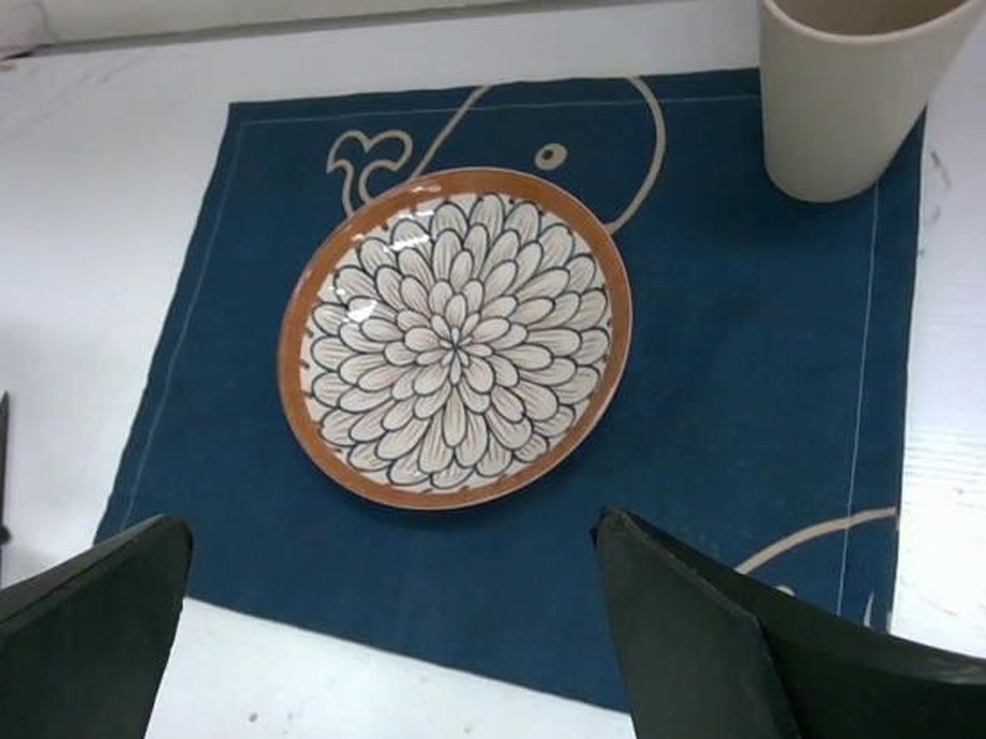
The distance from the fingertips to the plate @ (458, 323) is 28.8 centimeters.
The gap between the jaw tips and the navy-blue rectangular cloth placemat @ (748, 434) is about 27.0 centimeters.
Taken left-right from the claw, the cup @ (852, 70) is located 17.9 centimeters right.
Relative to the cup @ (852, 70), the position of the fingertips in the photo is lower.
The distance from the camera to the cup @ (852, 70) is 27.8 centimeters.
